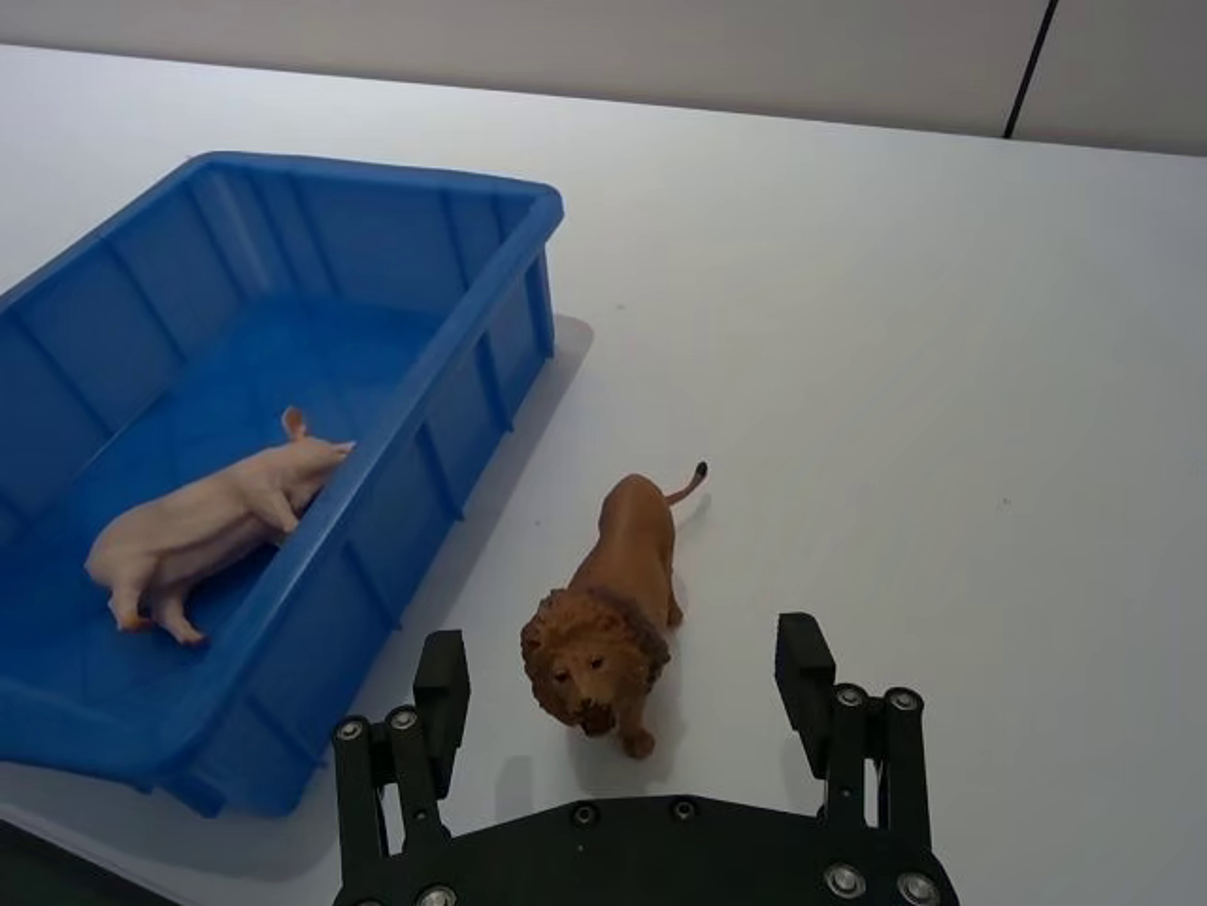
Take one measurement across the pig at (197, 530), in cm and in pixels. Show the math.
True size ≈ 9.1 cm
Opposite edges: (118, 625), (299, 410)
Size in the image = sqrt((299 - 118)^2 + (625 - 410)^2) = 281 px
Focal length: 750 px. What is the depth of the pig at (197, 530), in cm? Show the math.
Distance from the camera = focal length * true size / size in the image = 750 * 9.1 / 281 = 24.3 cm
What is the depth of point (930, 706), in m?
0.217
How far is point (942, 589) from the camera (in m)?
0.242
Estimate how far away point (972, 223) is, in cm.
38.1
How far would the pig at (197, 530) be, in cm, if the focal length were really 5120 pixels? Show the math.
Distance from the camera = focal length * true size / size in the image = 5120 * 9.1 / 281 = 165.8 cm
